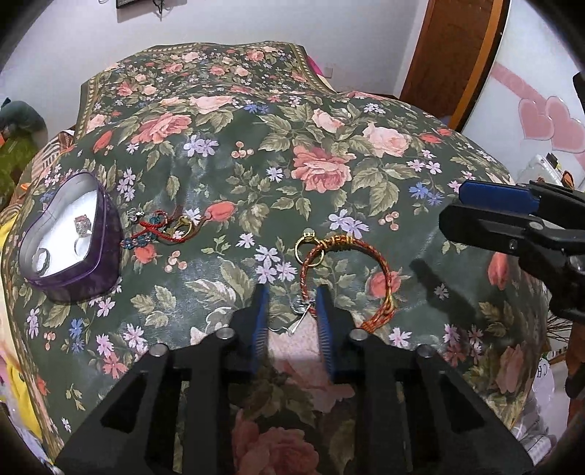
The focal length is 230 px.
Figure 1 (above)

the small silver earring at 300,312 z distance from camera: 118 millimeters
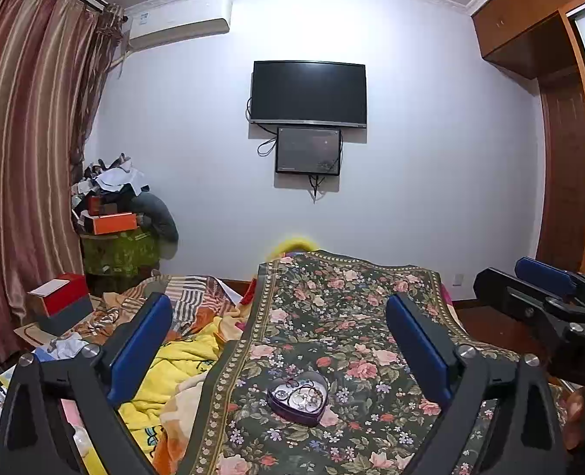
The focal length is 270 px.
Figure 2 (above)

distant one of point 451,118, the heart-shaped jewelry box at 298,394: point 451,118
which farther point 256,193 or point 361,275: point 256,193
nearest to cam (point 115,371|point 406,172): point 115,371
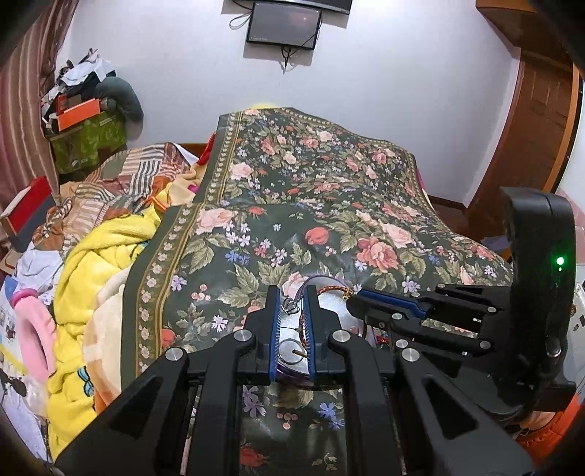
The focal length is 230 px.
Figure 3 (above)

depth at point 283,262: 241 millimeters
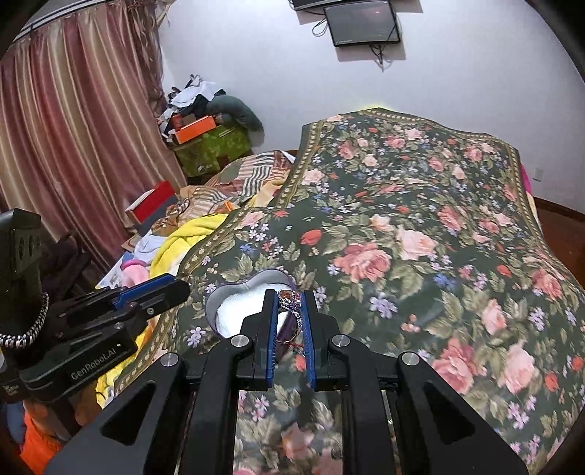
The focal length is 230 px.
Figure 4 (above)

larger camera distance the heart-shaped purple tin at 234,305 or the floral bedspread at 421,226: the floral bedspread
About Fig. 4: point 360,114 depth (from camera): 640 millimeters
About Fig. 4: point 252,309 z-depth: 223 millimeters
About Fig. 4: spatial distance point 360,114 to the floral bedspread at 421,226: 537 millimeters
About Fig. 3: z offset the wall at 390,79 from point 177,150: 352 millimeters
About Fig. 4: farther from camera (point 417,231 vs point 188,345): point 417,231
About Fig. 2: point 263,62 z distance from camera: 1418 millimeters
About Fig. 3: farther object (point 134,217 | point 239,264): point 134,217
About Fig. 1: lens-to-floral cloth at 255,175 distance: 173 millimeters
